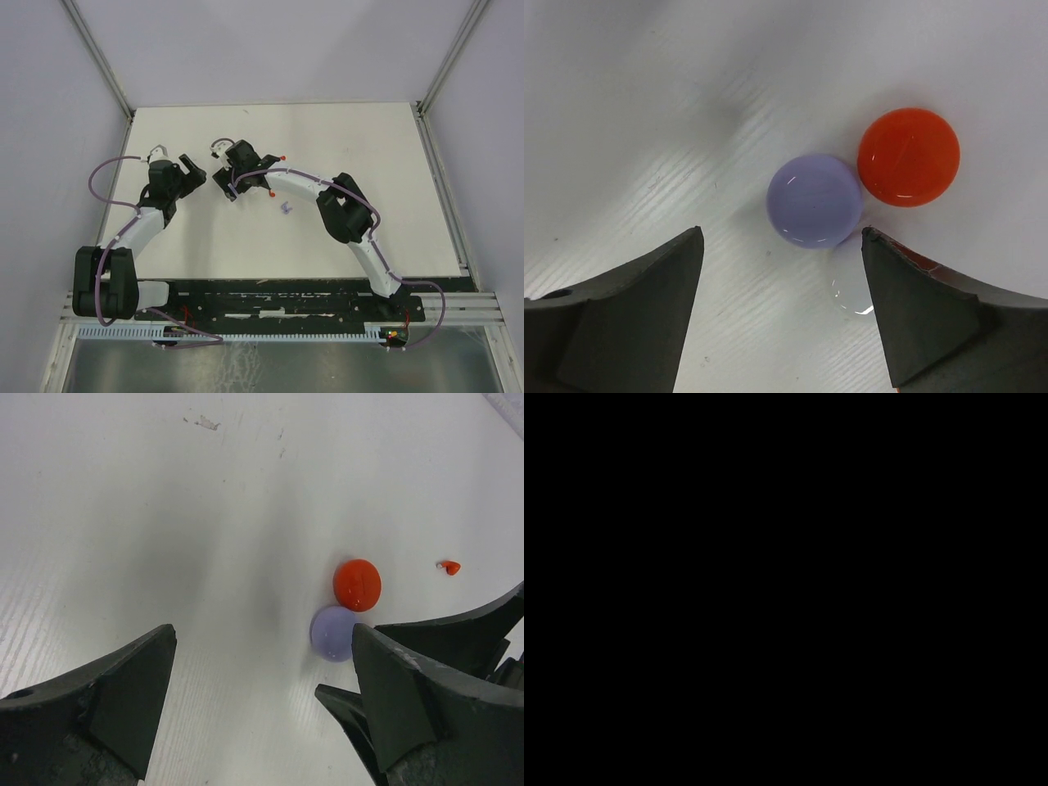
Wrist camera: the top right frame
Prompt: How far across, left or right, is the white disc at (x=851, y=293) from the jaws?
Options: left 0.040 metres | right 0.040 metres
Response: right 0.040 metres

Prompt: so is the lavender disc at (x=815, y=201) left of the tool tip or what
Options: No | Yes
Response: No

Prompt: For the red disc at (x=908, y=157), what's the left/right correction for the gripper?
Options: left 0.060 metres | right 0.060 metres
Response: right 0.060 metres

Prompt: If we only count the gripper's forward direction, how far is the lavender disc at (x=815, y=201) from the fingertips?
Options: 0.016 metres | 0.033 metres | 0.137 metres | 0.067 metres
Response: 0.016 metres

